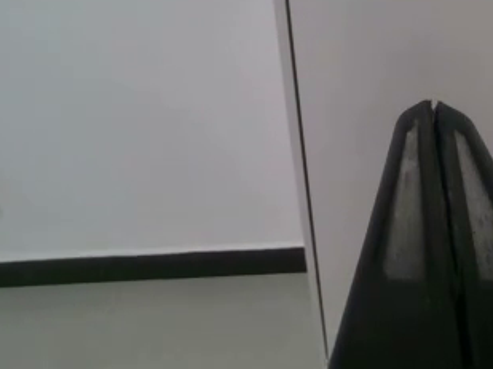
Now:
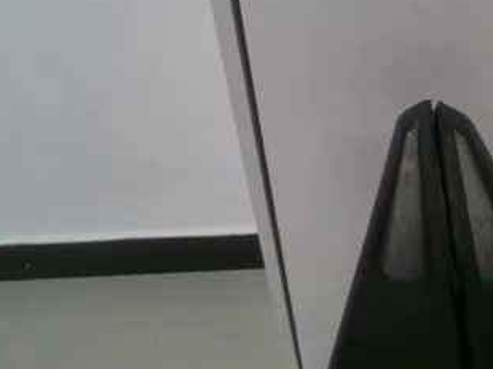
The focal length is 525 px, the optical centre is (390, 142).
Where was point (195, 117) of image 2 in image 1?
[252, 171]
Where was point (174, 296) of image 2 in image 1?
[229, 293]
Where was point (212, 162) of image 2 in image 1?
[262, 200]
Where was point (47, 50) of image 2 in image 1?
[158, 132]
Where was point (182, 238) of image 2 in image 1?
[236, 252]
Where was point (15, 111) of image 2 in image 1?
[131, 169]
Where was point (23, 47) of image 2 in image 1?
[143, 130]
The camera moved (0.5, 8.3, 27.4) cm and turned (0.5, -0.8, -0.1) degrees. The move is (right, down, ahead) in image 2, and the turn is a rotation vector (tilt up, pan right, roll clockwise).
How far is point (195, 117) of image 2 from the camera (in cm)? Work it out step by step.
Match in image 1: (252, 171)
Lens distortion: small
With the camera's turn undone = (252, 171) rotated by (-0.5, 0.8, 0.1) degrees = (260, 175)
Disparity in x = 260 - 195 = 65 px
Pixels from centre = 260 - 390 = -130 px
Depth = (focal length · move right - pixels from centre · move ahead) / disparity = (525 · 0.5 - (-130) · 27.4) / 65 = (262.5 - (-3562)) / 65 = 3824.5 / 65 = 58.8 cm
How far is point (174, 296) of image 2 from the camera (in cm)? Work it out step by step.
Match in image 1: (229, 293)
Lens distortion: small
With the camera's turn undone = (229, 293) rotated by (-0.5, 0.8, 0.1) degrees = (236, 297)
Disparity in x = 236 - 174 = 62 px
Pixels from centre = 236 - 390 = -154 px
Depth = (focal length · move right - pixels from centre · move ahead) / disparity = (525 · 0.5 - (-154) · 27.4) / 62 = (262.5 - (-4219.6)) / 62 = 4482.1 / 62 = 72.3 cm
